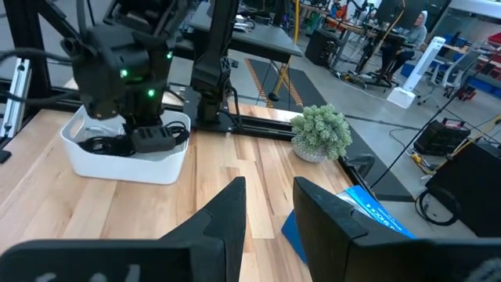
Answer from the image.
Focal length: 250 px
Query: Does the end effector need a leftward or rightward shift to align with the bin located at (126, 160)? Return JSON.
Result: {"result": "left"}
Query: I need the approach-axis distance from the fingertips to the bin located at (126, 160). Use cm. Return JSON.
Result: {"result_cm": 28.4}
